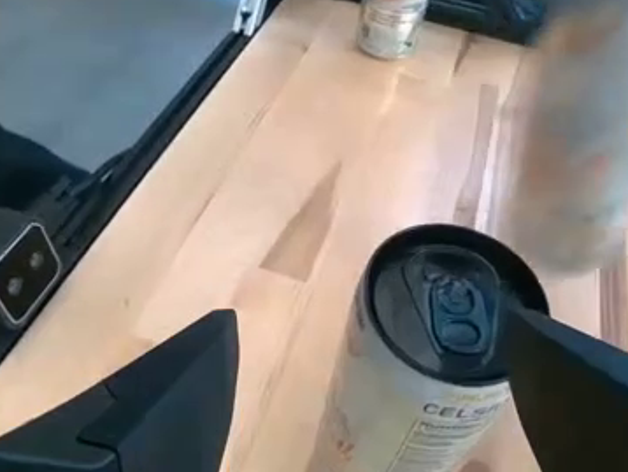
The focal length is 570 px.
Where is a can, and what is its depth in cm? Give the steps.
Pixel: (416, 399)
Opposite edges: (342, 348), (495, 415)
Apparent size = sqrt((495 - 342)^2 + (415 - 348)^2) = 167 px
Physical size: about 4.7 cm
Distance from the camera = focal length * physical size / apparent size = 570 * 4.7 / 167 = 16.0 cm
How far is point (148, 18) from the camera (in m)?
2.062
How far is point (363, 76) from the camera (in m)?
0.502
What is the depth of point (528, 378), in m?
0.095
